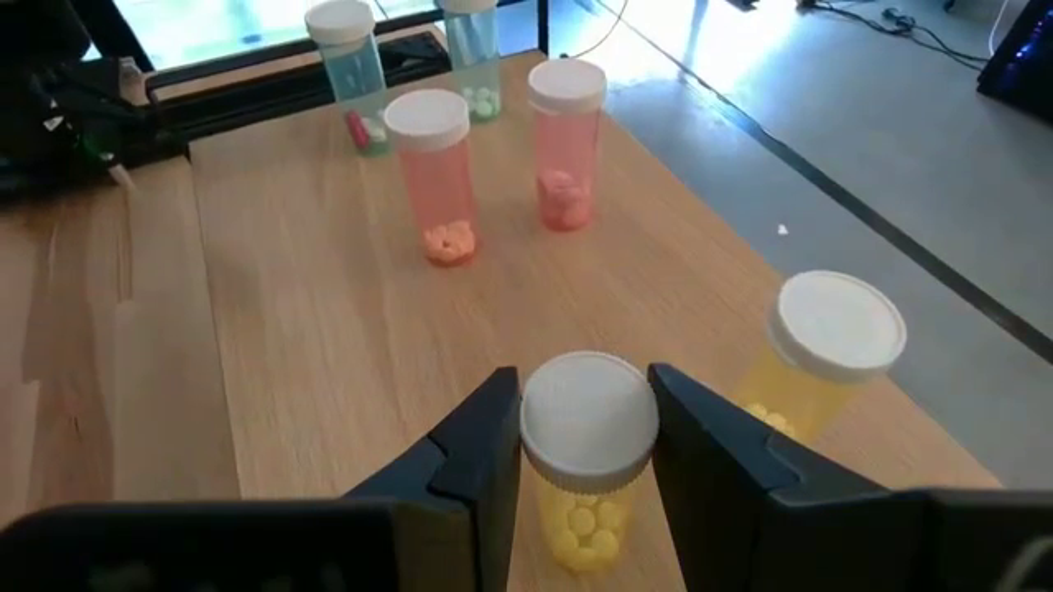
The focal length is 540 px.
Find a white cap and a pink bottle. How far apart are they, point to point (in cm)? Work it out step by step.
White cap: pixel (589, 408), depth ≈ 9.2 cm
Pink bottle: pixel (568, 81), depth ≈ 17.5 cm
Gap in the image plane ≈ 9.0 cm
Depth gap = 17.5 - 9.2 = 8.3 cm
Straight-line distance = √(gap in the image plane² + depth gap²) = √(9.0² + 8.3²) = 12.2 cm
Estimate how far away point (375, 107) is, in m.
0.244
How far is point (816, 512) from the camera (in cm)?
5.1
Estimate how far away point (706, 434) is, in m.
0.074
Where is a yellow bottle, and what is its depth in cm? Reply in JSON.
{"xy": [834, 321], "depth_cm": 11.1}
